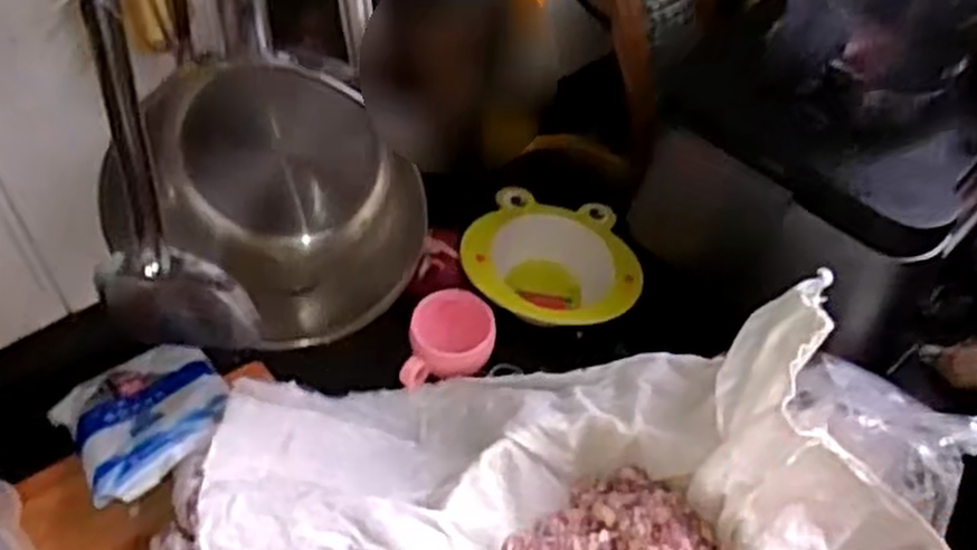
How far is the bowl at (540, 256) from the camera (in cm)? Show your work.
Opposite edges: (460, 262), (639, 262)
True size ≈ 15.3 cm
Apparent size = 639 - 460 = 179 px
Focal length ≈ 890 px
Depth = focal length × true size / apparent size = 890 × 15.3 / 179 = 76.1 cm
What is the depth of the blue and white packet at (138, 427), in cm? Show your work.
Opposite edges: (80, 457), (225, 381)
True size ≈ 11.9 cm
Apparent size = √((225 - 80)² + (457 - 381)²) = 164 px
Depth = focal length × true size / apparent size = 890 × 11.9 / 164 = 64.6 cm
